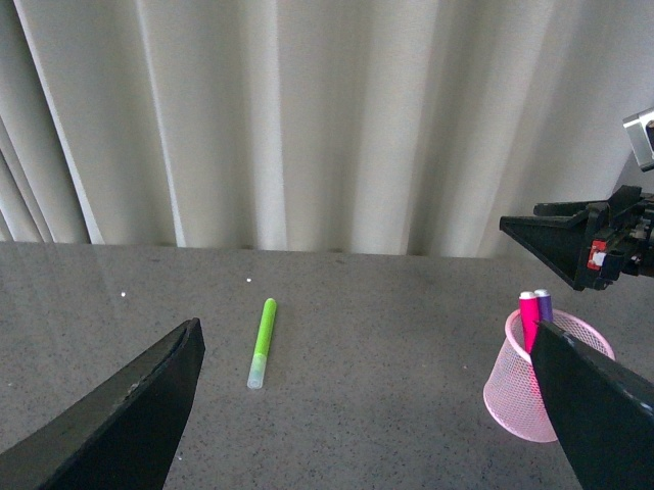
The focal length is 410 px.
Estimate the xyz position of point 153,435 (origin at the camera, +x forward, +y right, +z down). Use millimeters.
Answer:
(78, -33, 35)

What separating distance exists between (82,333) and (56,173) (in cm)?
25.9

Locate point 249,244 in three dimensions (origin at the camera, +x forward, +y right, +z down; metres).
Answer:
(0.691, -0.130, -0.011)

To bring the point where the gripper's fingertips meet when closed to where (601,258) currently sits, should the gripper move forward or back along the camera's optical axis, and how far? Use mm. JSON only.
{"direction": "forward", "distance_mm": 181}

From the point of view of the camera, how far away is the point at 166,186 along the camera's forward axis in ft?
1.969

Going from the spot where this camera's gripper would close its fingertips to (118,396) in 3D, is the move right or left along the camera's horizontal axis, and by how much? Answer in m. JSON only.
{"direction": "left", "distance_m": 0.045}

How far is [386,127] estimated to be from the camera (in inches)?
21.21

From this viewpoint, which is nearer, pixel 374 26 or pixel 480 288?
pixel 374 26

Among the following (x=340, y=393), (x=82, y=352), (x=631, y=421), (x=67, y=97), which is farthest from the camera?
(x=67, y=97)

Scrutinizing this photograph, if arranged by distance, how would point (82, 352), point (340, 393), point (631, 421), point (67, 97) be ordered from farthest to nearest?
point (67, 97), point (82, 352), point (340, 393), point (631, 421)

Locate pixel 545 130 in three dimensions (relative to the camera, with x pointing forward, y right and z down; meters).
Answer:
(0.585, 0.316, -0.175)

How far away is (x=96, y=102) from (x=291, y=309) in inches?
14.91

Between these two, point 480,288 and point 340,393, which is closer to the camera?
point 340,393

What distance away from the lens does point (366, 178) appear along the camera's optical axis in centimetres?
59.5

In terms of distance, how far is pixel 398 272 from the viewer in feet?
2.019

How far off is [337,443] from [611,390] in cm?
33.7

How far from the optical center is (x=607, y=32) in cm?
50.0

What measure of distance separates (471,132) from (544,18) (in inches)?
6.00

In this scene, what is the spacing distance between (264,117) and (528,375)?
16.86 inches

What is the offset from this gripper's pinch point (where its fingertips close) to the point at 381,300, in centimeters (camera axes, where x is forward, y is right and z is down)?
(45.2, 6.6, 4.6)

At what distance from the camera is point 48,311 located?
51.1cm

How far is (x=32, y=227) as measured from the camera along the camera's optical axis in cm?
63.7

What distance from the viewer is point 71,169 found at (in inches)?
22.47

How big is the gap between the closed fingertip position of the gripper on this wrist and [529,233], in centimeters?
26.5

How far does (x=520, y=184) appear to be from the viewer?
0.628 metres
